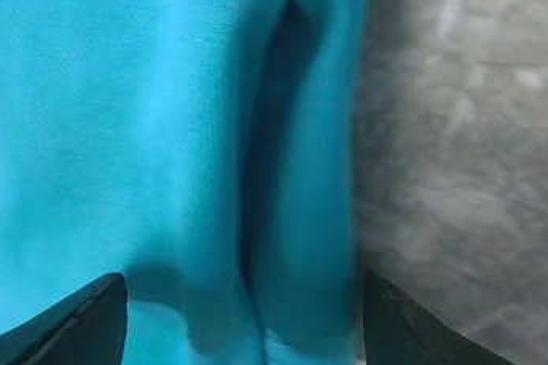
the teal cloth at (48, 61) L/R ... Left
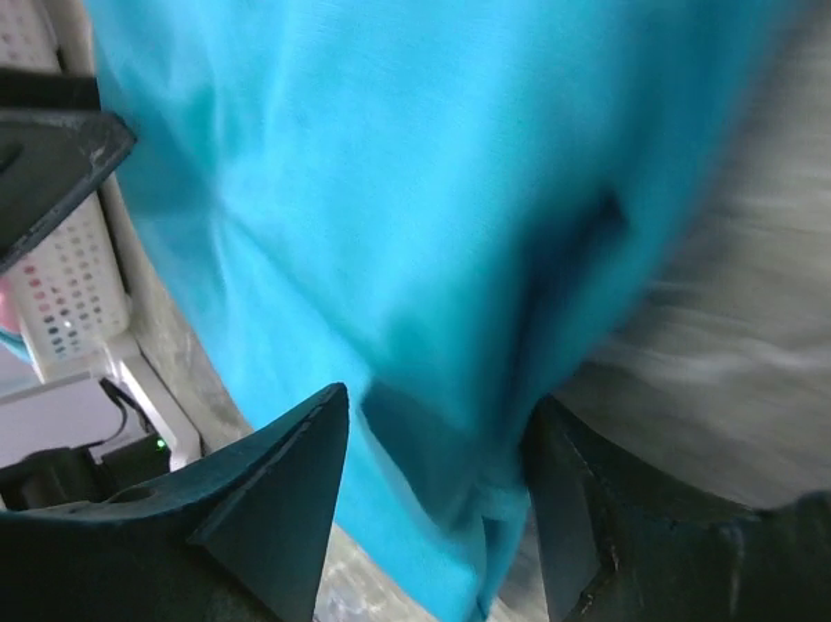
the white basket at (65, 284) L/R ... Left
